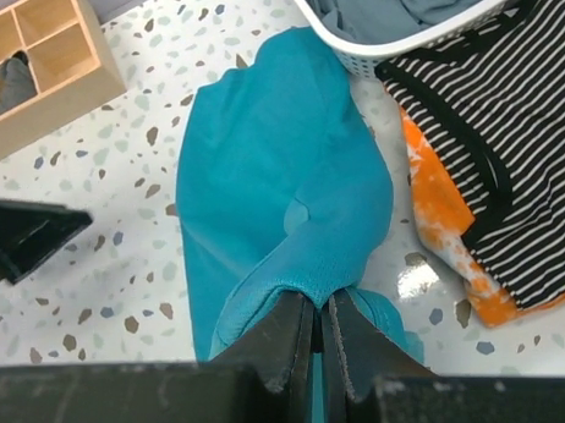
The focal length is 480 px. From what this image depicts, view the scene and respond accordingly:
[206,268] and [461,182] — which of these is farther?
[206,268]

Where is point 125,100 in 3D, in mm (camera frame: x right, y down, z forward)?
(-191, -135, 611)

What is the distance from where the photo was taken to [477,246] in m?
0.397

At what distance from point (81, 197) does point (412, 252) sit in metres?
0.382

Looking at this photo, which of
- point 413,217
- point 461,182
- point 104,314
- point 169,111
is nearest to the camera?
point 461,182

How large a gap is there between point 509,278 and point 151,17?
1.773 ft

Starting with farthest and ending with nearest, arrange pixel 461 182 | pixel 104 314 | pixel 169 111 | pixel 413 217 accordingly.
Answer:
pixel 169 111 > pixel 104 314 > pixel 413 217 > pixel 461 182

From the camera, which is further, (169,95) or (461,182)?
(169,95)

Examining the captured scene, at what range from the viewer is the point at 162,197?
552 mm

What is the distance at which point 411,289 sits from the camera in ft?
1.484

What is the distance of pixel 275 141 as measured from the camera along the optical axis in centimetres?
51.3

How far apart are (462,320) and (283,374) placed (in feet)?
1.323

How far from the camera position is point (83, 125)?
0.613 m

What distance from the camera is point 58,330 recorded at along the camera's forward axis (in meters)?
0.527

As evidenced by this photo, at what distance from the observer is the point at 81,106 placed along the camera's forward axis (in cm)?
60.7

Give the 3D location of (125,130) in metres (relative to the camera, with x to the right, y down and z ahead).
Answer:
(-0.187, -0.097, 0.596)

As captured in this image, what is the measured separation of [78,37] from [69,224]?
0.296 meters

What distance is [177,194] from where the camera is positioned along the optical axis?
523mm

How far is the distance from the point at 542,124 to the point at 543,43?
0.090 metres

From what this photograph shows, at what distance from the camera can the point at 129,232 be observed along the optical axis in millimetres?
547

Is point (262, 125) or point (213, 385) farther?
point (262, 125)

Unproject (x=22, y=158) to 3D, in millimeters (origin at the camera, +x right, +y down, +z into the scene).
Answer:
(-318, -65, 618)

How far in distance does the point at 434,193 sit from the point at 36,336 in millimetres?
441
